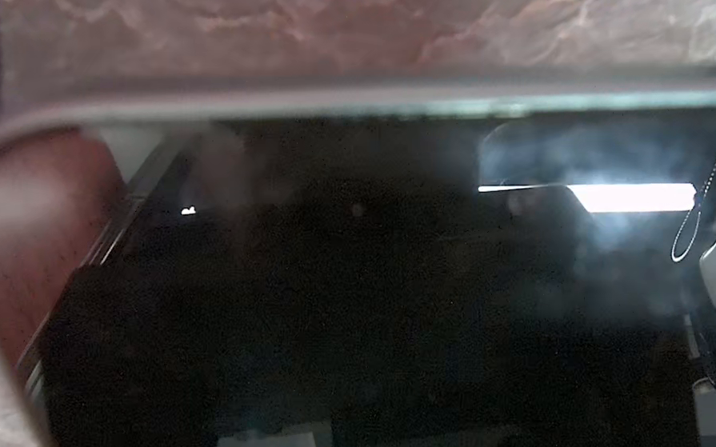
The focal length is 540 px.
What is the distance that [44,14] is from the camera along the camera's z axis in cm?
8.8

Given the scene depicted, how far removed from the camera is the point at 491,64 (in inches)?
3.62

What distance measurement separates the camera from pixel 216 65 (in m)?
0.090

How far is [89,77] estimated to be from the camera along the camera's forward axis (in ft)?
0.296

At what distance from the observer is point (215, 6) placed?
3.48 inches
